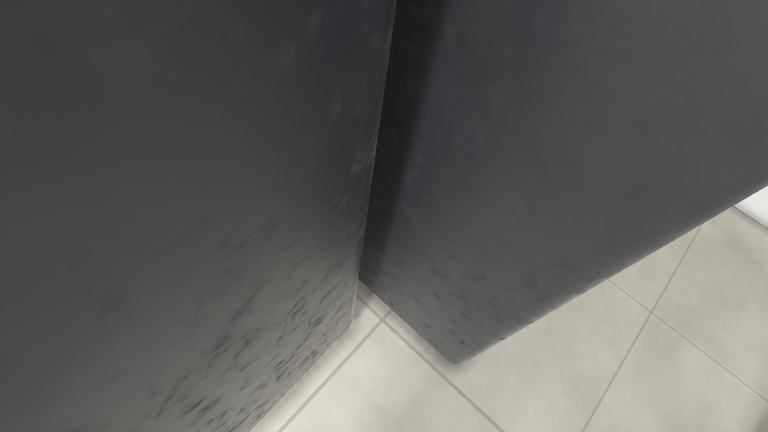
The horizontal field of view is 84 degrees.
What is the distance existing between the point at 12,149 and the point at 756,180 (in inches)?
18.34

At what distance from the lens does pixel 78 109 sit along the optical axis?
7.03 inches

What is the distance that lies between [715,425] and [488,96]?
51.97 inches

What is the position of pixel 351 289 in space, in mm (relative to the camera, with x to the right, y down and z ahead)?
(-66, 149, 866)

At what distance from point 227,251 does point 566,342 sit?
3.875ft

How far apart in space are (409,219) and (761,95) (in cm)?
53.2

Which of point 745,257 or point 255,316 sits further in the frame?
point 745,257

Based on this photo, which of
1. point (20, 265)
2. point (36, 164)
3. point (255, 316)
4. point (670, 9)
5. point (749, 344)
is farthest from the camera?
point (749, 344)

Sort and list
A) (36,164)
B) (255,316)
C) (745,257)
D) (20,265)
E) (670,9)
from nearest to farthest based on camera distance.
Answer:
(36,164), (20,265), (670,9), (255,316), (745,257)

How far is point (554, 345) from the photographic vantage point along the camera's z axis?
1.258m

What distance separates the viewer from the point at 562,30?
0.352 metres

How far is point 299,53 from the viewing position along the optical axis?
0.866 feet

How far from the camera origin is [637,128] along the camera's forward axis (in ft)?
1.188

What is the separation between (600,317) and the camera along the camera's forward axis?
131.2 cm

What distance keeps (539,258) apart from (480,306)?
25.3 centimetres

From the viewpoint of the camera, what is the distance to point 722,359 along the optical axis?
1289mm

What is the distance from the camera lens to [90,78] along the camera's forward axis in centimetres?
17.4

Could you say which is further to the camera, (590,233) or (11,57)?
(590,233)

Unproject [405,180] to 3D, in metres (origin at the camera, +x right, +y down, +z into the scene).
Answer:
(0.035, -0.057, 0.688)

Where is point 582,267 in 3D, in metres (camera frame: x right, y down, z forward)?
(0.246, 0.064, 0.528)

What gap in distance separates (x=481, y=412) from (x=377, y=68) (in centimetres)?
106.8

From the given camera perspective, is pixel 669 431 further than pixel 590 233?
Yes

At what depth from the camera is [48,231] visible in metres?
0.207
